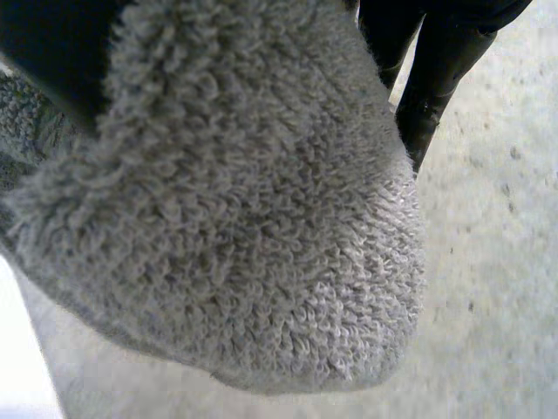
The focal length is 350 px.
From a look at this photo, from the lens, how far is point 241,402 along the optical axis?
0.386 metres

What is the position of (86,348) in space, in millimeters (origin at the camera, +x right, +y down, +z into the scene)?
(-229, 171, 411)

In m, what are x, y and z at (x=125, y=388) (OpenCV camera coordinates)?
(-0.174, 0.211, 0.394)

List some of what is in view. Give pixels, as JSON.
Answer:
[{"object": "grey towel", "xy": [253, 218]}]

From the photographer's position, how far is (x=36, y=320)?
425 millimetres

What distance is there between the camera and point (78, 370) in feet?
1.324

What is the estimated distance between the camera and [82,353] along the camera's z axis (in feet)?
1.343

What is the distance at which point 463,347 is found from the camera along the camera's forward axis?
39.9cm

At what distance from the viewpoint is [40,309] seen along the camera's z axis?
43.0 centimetres

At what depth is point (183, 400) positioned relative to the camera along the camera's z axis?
388mm

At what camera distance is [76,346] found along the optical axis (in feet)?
1.353
